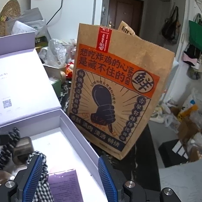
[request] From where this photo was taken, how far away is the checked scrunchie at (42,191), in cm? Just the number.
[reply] 13.4
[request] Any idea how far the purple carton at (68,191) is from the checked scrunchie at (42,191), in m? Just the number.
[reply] 0.042
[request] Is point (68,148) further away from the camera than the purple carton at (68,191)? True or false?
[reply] true
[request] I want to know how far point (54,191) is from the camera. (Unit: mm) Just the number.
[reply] 152
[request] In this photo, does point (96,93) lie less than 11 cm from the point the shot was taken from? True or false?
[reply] false
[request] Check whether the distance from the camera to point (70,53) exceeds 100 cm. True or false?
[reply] false
